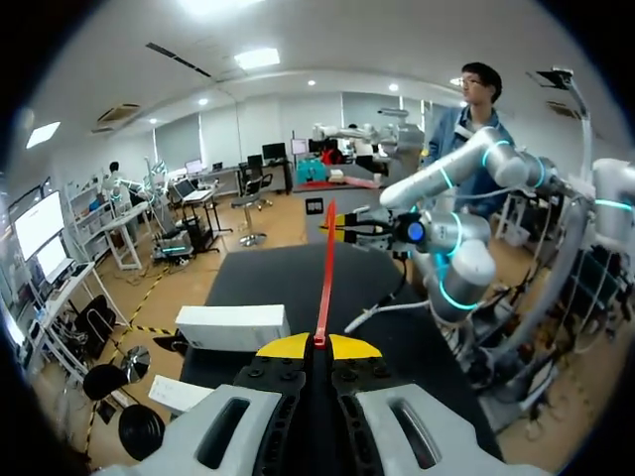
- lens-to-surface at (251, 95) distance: 11.9 ft
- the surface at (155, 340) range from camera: 2.1 ft
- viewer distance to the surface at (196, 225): 7.6 ft
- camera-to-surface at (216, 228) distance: 10.2 ft
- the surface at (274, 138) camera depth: 14.5 ft
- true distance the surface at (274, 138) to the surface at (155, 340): 15.8 ft
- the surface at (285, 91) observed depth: 12.4 ft
